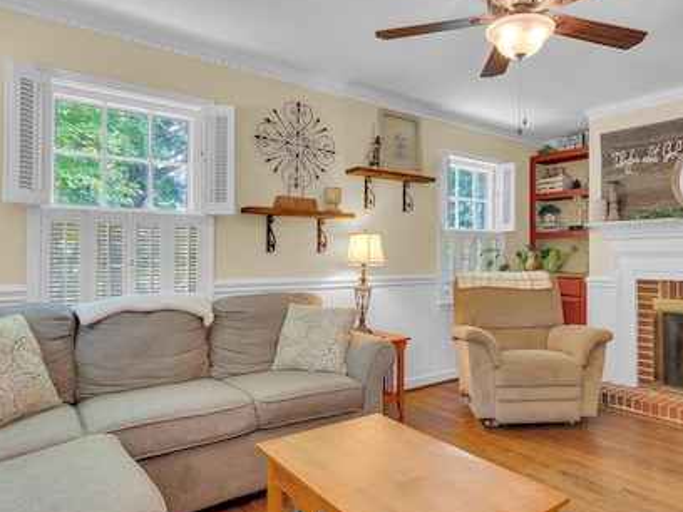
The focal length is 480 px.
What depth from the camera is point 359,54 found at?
3.18 m

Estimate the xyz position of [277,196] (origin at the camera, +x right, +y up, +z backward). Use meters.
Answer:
(-0.43, 0.42, -3.50)

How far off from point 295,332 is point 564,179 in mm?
3283

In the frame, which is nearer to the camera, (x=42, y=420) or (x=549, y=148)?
(x=42, y=420)

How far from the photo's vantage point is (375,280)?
398cm

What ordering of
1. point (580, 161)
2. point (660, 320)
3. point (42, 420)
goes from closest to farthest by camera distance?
1. point (42, 420)
2. point (660, 320)
3. point (580, 161)

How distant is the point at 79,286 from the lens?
2929 millimetres

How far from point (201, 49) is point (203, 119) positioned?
1.45 ft

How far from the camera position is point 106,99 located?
3.04 metres

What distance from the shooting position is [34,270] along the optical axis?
2.81 metres

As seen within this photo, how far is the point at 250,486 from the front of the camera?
7.84 feet

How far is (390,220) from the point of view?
410 cm

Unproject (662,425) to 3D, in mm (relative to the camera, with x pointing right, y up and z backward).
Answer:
(2197, -1168, -3001)

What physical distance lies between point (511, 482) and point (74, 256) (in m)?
2.56

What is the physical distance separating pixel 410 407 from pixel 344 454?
2029 mm

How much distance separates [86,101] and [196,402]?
73.3 inches

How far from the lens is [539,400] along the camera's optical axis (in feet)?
9.96

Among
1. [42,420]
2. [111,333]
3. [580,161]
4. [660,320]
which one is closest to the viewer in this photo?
[42,420]

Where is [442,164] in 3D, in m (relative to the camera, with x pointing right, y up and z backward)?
(0.95, 0.84, -4.33)

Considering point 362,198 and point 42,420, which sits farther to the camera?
point 362,198

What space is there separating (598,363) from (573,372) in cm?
22

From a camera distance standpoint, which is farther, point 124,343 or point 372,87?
point 372,87

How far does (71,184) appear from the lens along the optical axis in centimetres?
296
